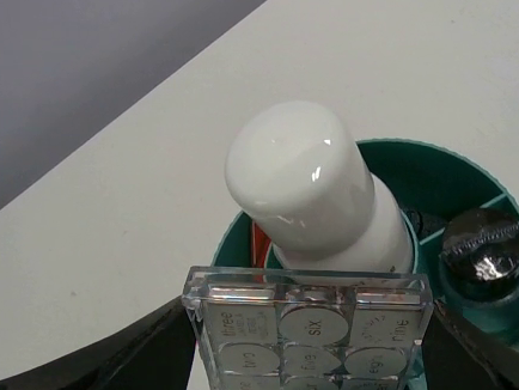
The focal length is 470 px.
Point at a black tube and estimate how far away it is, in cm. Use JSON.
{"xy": [484, 251], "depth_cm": 16.4}
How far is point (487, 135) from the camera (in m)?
0.319
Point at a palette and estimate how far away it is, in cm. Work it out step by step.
Pixel: (309, 345)
Edge pixels: (196, 333), (421, 341)
Apparent size = sqrt((421 - 196)^2 + (341 - 333)^2) = 225 px
Actual size: about 6.8 cm
Distance from the camera = focal length * actual size / apparent size = 470 * 6.8 / 225 = 14.2 cm
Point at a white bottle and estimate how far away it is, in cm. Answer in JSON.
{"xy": [305, 186], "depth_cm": 11.3}
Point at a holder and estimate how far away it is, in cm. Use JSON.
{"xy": [511, 206], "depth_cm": 17.6}
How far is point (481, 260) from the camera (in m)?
0.163
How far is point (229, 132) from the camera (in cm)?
40.3
